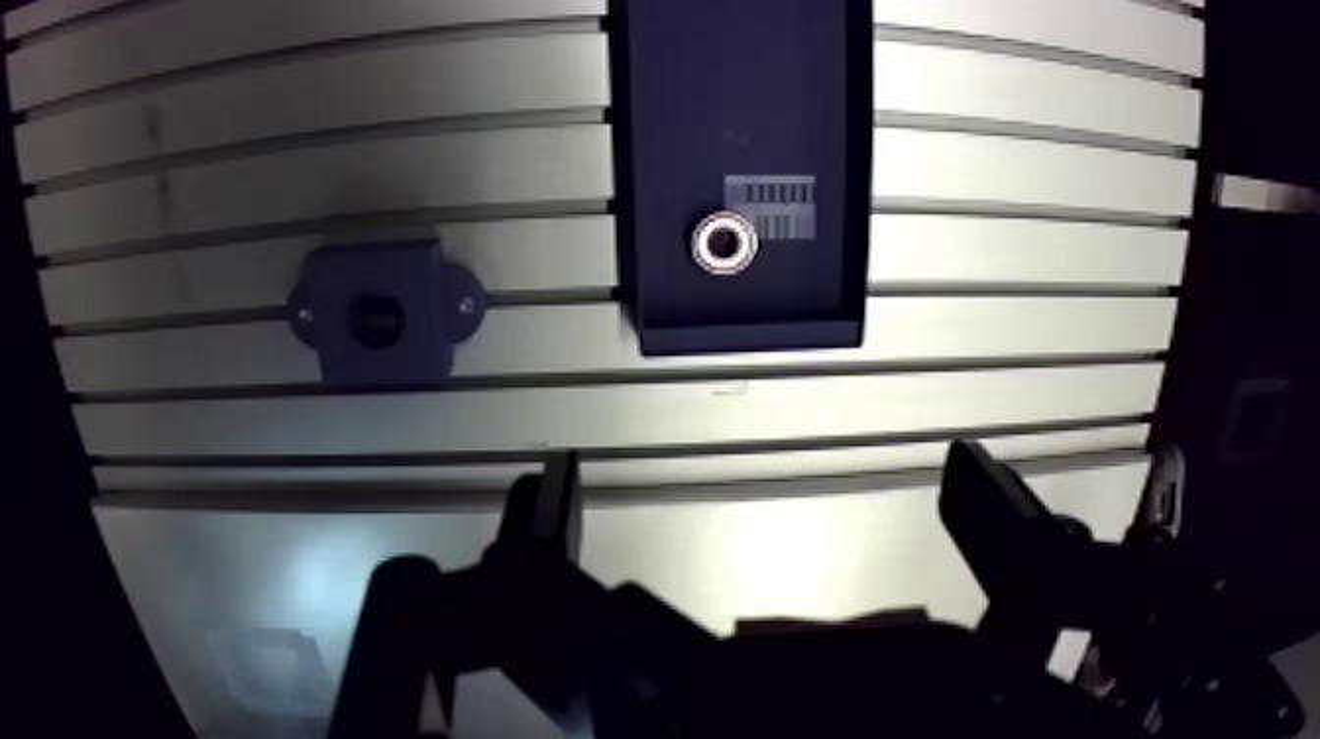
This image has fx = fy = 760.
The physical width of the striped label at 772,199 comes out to 4.7 cm.
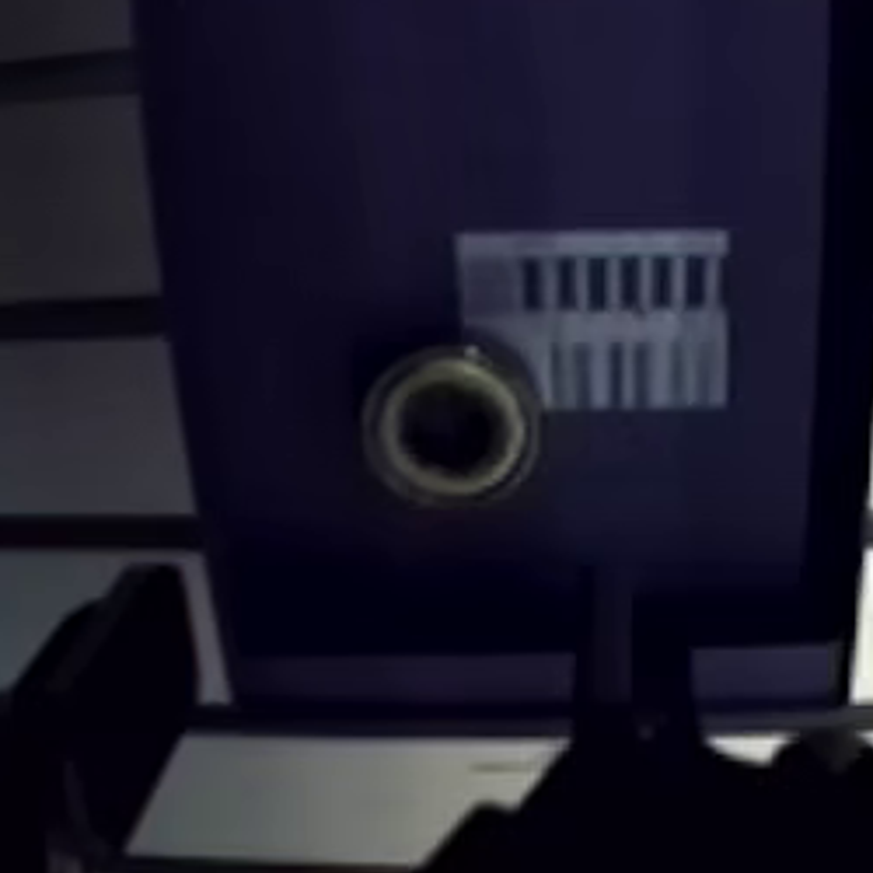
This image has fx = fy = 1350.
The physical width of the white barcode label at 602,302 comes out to 3.5 cm.
